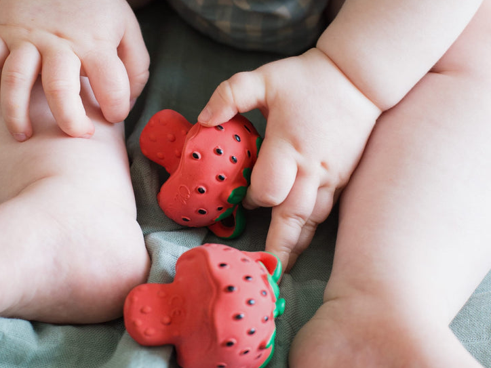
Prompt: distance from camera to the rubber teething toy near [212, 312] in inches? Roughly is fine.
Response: 15

